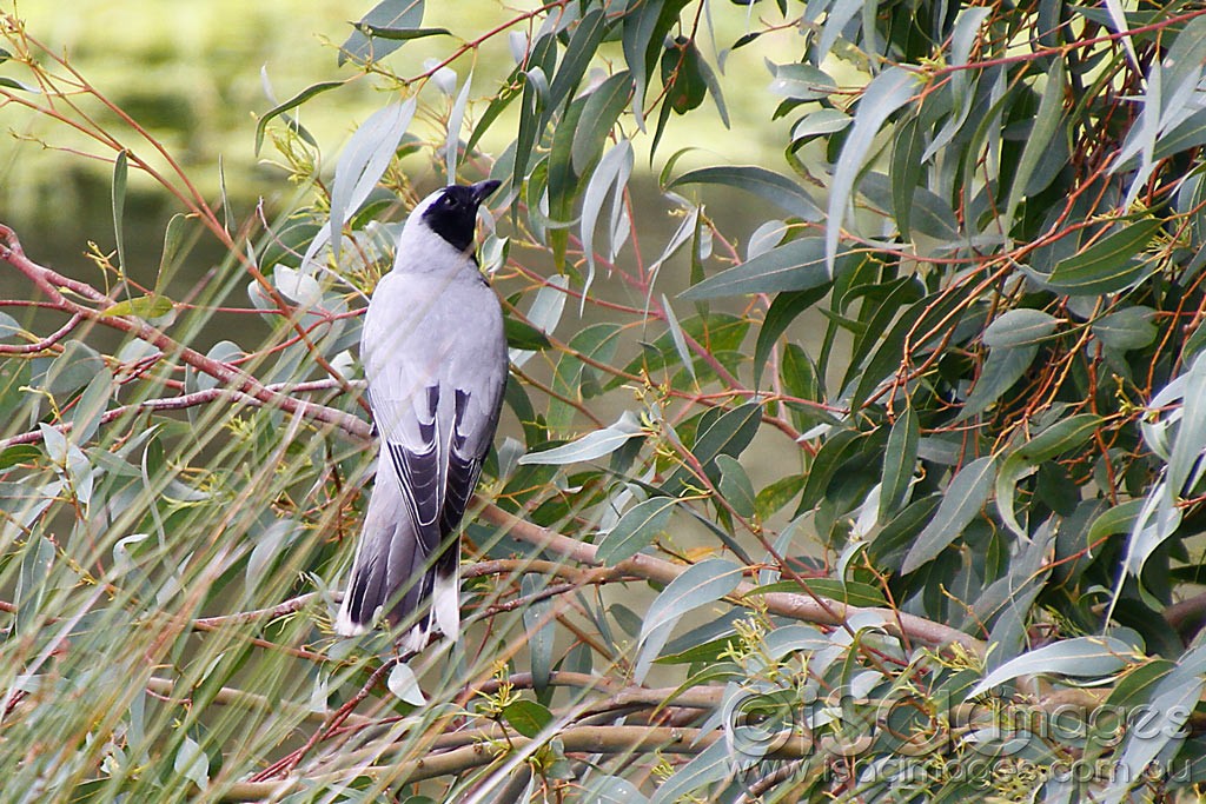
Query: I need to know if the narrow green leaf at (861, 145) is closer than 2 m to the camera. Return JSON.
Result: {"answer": true}
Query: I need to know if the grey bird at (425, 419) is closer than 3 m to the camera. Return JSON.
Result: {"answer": true}
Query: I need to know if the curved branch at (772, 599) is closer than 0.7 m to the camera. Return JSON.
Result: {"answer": false}
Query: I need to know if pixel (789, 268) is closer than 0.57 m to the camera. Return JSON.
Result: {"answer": false}
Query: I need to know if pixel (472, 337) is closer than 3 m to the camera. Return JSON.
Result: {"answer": true}
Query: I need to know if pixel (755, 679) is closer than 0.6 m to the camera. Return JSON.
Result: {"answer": false}
